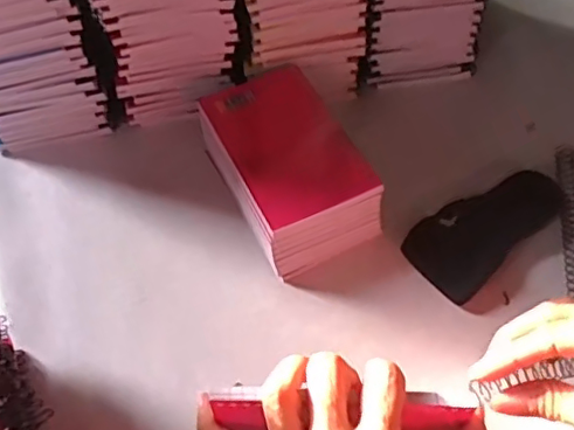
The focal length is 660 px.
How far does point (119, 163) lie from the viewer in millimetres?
517

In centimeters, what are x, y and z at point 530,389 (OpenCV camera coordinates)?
(11.7, 8.4, 31.8)

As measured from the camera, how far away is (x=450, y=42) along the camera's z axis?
52.2cm

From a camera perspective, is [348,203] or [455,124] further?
[455,124]

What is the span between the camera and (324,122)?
1.480ft

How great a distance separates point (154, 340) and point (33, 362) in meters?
0.076

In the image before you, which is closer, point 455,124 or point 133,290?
point 133,290

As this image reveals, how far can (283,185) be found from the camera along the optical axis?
0.429 meters

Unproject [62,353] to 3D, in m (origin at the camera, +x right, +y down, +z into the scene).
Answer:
(-0.142, 0.087, 0.422)

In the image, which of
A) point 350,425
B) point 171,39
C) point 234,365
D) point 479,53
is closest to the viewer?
point 350,425

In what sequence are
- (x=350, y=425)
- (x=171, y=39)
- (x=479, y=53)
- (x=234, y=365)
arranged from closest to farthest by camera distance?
(x=350, y=425) → (x=234, y=365) → (x=171, y=39) → (x=479, y=53)

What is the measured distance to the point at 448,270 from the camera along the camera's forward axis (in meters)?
0.445

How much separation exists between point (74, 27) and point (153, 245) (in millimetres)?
160

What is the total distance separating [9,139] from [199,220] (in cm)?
16.6

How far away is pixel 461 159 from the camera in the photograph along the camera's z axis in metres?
0.506

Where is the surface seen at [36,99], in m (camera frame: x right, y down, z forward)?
(-0.186, -0.086, 0.494)

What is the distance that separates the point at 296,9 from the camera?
47.9cm

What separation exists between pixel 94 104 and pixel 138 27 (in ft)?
0.257

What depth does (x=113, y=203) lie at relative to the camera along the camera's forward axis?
0.492 meters

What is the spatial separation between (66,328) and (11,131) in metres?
0.171

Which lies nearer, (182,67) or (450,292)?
(450,292)

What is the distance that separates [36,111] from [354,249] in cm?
26.2

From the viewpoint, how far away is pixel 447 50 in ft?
1.731
